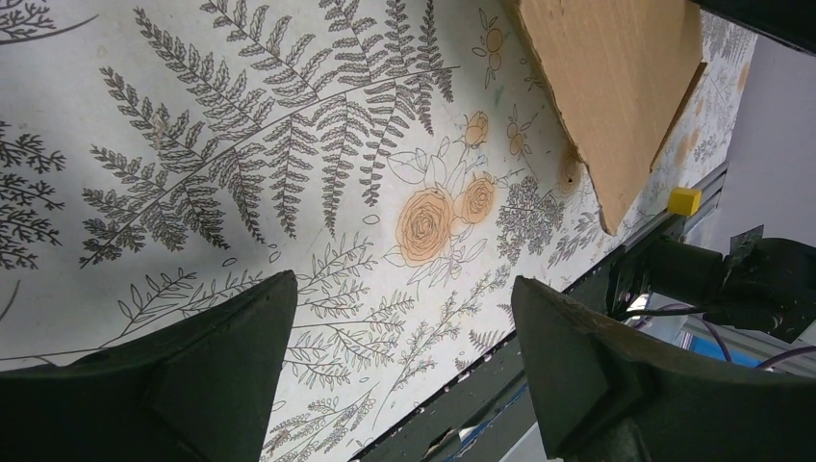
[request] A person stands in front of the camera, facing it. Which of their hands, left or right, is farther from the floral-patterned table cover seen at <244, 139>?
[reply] Left
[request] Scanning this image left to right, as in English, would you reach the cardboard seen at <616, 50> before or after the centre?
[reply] After
